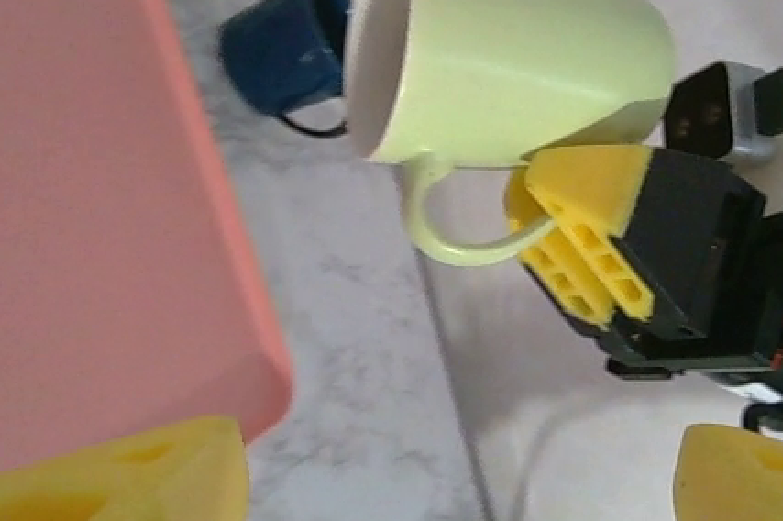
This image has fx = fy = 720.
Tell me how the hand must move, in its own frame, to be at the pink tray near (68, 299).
0.188 m to the left / 0.121 m down / 0.207 m forward
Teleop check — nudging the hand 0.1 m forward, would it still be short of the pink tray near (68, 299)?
yes
